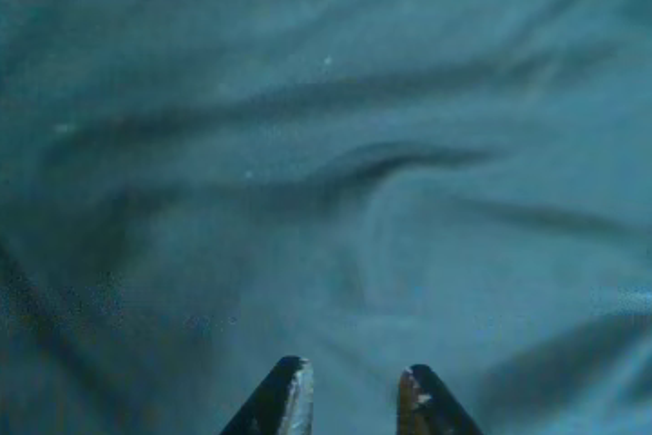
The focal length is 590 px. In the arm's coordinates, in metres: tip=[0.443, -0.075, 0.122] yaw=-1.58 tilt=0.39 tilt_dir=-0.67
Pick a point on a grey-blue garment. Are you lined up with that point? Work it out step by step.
Grey-blue garment: at (386, 131)
Where the gripper would land: (269, 217)
Offset right in the picture ≈ 0.046 m
Offset up in the picture ≈ 0.031 m
Picture right, in the arm's axes = (cos(yaw), sin(yaw)) = (cos(-1.58), sin(-1.58)) = (-0.009, -1.000)
Picture up, in the arm's axes = (-sin(yaw), cos(yaw)) = (1.000, -0.009)
Move = offset right × picture right + offset up × picture up = 0.046 × (-0.009, -1.000) + 0.031 × (1.000, -0.009) = (0.031, -0.046) m
Goal = tip + move = (0.443, -0.075) + (0.031, -0.046) = (0.474, -0.121) m
Distance to move = √(0.031² + (-0.046)²) = 0.055 m
Lined up (within 0.02 m)? 0.055 ≥ 0.02, so no
